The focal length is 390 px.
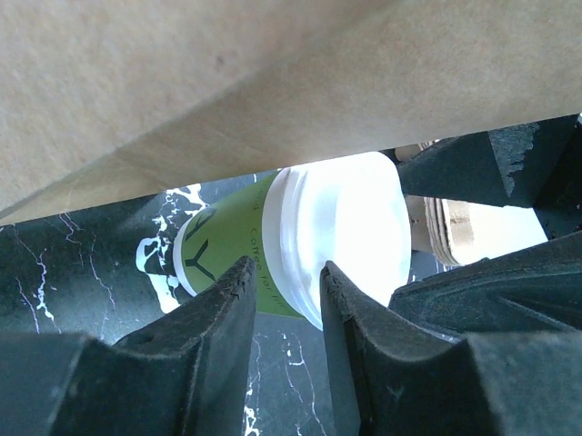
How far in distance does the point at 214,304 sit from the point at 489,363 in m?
0.07

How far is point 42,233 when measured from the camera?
7.57 inches

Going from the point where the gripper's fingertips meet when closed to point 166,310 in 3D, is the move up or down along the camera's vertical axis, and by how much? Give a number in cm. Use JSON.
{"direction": "down", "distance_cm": 3.6}

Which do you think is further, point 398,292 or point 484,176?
point 484,176

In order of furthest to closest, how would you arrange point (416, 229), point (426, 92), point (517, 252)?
point (416, 229), point (517, 252), point (426, 92)

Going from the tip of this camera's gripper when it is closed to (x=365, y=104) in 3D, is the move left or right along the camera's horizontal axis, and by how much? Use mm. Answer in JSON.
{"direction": "right", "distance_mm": 22}

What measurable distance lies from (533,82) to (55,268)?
210 mm

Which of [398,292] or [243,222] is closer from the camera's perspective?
[398,292]

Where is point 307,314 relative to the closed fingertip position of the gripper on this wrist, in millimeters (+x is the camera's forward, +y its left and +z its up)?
(10, -8, -20)

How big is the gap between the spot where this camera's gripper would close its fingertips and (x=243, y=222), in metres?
0.04

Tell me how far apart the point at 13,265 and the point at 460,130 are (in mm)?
197

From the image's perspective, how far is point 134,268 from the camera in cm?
22.3

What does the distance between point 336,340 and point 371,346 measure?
0.03 metres

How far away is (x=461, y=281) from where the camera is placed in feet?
0.42

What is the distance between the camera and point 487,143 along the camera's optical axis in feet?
0.63

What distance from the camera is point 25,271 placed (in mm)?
185

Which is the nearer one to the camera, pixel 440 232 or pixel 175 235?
pixel 175 235

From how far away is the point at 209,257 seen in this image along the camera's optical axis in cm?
20.5

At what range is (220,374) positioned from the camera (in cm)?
7.6

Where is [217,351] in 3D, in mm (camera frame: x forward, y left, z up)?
(74, 14, -25)

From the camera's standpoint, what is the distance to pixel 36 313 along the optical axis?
18.5 cm

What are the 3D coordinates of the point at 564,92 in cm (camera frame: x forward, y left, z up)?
(9.7, -6.8, 3.1)

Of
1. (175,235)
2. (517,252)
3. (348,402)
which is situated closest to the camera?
(348,402)

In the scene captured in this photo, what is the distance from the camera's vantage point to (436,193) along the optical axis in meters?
0.21

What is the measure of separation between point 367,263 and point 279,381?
0.16m

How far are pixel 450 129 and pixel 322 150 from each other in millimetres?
45

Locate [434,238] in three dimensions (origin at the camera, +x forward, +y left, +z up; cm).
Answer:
(41.7, -15.3, -2.2)
